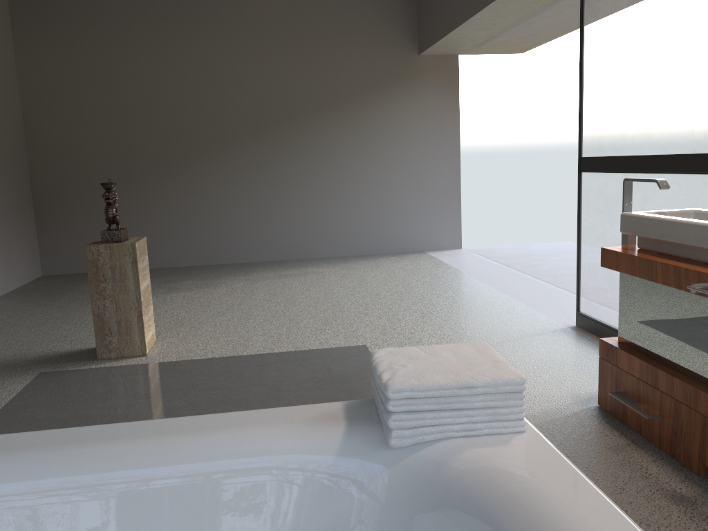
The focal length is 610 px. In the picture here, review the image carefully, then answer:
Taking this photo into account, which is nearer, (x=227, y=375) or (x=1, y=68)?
(x=227, y=375)

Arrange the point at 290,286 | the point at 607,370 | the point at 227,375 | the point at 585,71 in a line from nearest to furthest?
the point at 607,370 < the point at 227,375 < the point at 290,286 < the point at 585,71

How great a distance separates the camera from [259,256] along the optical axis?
23.8 ft

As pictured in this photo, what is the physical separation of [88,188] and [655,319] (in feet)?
20.4

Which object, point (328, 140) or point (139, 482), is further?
point (328, 140)

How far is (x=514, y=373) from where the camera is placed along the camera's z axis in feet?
4.46

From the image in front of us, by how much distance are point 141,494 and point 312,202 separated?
19.8ft

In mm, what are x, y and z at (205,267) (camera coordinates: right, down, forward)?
(-1689, 97, 6982)

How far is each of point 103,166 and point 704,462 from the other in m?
6.47

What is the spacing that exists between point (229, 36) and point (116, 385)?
4787 mm

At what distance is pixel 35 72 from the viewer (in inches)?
260

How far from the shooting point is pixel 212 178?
7044 mm

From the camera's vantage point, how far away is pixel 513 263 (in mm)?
6423

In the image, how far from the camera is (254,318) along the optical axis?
455cm

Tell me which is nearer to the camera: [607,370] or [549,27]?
[607,370]

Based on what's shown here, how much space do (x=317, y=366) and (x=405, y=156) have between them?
441cm

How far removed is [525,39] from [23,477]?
20.9ft

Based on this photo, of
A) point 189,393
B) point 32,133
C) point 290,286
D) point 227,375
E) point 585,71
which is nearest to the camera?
point 189,393

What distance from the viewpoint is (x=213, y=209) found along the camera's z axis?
710cm

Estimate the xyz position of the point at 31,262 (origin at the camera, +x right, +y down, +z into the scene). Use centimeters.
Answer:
(-350, 3, 665)

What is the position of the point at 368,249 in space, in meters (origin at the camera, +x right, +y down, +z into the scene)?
(0.18, -0.11, 7.43)

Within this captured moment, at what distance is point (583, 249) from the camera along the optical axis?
34.8 feet

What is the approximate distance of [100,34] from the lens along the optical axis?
6.65m
